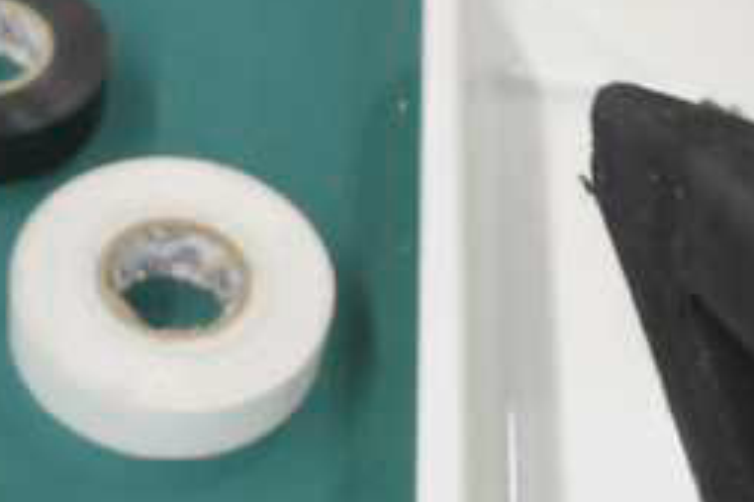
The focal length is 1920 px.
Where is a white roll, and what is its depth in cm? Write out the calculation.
Pixel: (143, 390)
Edge pixels: (10, 307), (330, 307)
Span in the image = 330 − 10 = 320 px
Real span ≈ 7.4 cm
Depth = focal length × real span ÷ span in the image = 1920 × 7.4 ÷ 320 = 44.4 cm
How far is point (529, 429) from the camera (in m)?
0.455
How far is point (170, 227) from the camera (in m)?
0.465
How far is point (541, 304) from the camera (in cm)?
48.4
